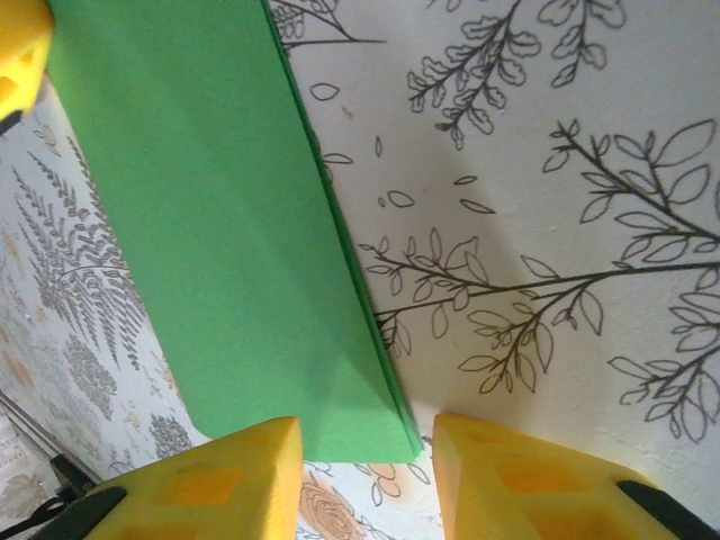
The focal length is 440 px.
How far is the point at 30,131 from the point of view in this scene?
16.6cm

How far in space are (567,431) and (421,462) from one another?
0.038 meters

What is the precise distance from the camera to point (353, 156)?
80 millimetres

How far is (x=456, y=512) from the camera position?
0.248 feet

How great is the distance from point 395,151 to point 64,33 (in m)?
0.113

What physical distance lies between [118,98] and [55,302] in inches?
6.44

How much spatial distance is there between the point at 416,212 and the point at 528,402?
0.039m

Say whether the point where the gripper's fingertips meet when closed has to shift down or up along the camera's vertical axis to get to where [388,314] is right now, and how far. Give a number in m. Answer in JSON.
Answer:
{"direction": "up", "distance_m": 0.027}

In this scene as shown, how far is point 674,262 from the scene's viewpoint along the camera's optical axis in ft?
0.183

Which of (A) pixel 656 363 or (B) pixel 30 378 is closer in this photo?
(A) pixel 656 363

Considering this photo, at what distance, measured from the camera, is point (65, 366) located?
0.273m

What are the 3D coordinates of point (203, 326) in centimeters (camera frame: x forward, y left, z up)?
(13.9, 5.1, -1.8)

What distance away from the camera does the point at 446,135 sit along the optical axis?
6.8 centimetres

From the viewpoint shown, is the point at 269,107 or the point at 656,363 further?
the point at 269,107

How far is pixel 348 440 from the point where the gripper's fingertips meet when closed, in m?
0.022

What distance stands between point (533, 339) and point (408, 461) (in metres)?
0.048

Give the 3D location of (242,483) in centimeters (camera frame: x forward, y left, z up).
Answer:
(6.6, 1.8, -3.2)

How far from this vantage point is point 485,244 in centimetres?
7.1

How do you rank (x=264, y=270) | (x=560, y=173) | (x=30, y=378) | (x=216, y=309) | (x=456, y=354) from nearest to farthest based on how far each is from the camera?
(x=560, y=173)
(x=456, y=354)
(x=264, y=270)
(x=216, y=309)
(x=30, y=378)

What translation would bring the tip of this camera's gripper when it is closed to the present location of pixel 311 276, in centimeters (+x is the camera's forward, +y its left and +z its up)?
(0.5, 1.3, 3.4)

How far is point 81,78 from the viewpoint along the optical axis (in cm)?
12.7

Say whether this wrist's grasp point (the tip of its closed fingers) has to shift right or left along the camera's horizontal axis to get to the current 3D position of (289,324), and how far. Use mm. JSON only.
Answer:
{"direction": "left", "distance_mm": 20}

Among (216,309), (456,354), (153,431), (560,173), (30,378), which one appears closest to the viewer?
(560,173)

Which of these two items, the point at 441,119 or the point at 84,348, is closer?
the point at 441,119

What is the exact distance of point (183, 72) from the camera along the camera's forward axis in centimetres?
9.9

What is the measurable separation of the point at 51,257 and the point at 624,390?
0.238 m

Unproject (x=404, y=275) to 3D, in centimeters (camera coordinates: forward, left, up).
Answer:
(8.3, -0.8, -0.1)
